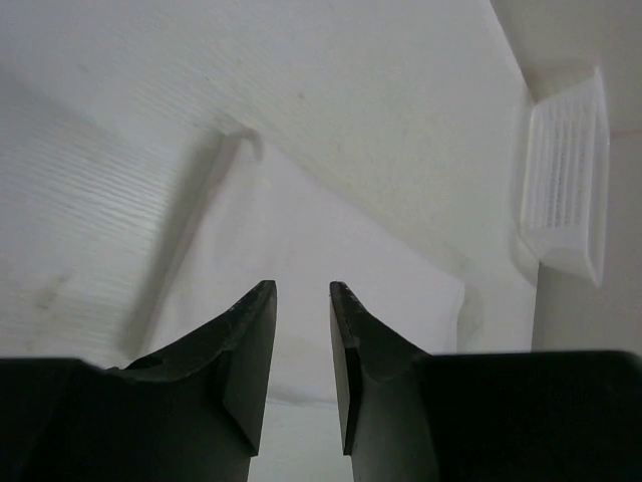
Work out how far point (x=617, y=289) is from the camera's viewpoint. 29 inches
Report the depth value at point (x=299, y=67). 11 inches
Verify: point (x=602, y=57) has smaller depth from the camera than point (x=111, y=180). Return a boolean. false
